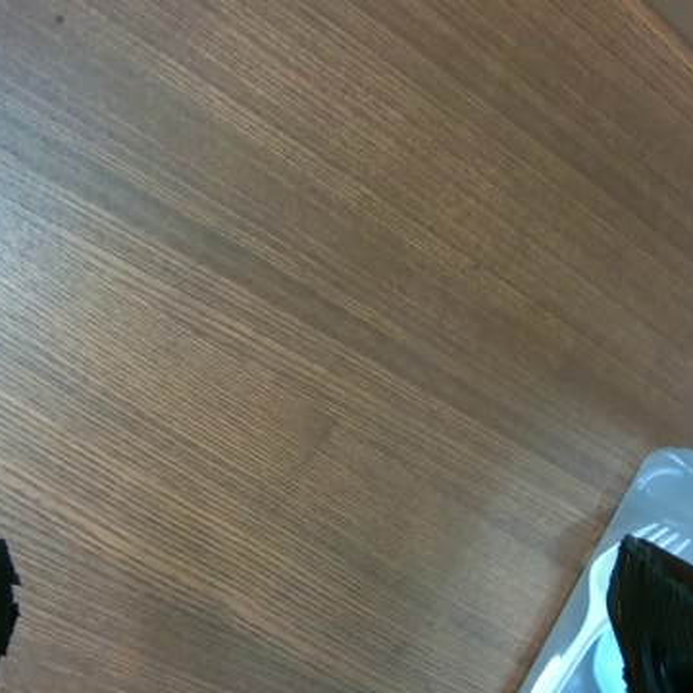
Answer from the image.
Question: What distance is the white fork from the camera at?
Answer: 12.5 in.

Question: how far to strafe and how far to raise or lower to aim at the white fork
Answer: 5.5 in to the right / 7.9 in down.

